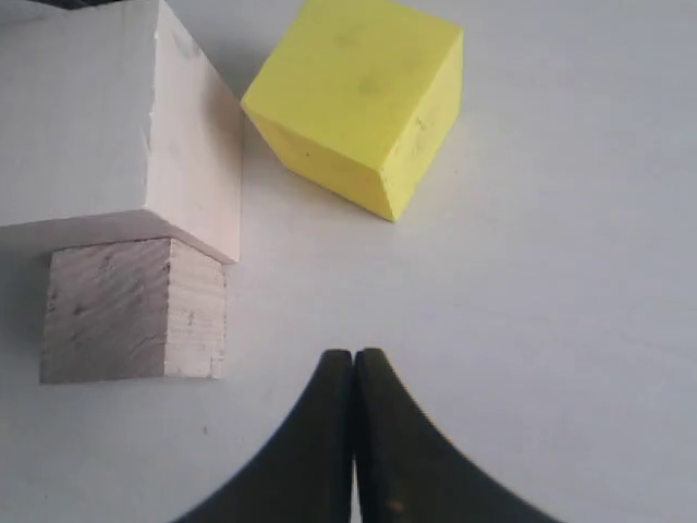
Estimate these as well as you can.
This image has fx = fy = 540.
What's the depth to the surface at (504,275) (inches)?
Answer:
8.8
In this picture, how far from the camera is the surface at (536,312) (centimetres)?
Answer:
21.6
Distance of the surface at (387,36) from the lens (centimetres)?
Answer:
19.5
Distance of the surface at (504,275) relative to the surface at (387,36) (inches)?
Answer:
4.1
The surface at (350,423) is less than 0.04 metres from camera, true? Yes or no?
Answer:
No
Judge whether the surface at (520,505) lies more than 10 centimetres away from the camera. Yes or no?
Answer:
No
